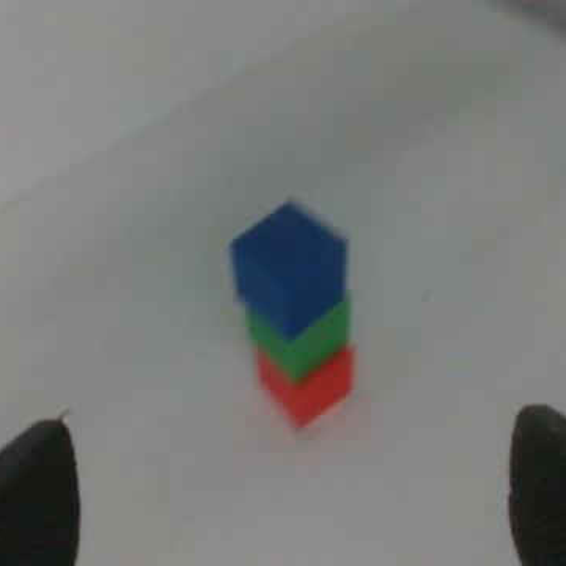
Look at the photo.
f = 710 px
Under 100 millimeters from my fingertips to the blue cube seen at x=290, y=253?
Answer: no
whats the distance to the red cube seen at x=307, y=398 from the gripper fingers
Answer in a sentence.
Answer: I'd put it at 367 millimeters.
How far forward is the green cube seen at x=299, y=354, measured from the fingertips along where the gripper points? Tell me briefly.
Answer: Still 300 millimeters.
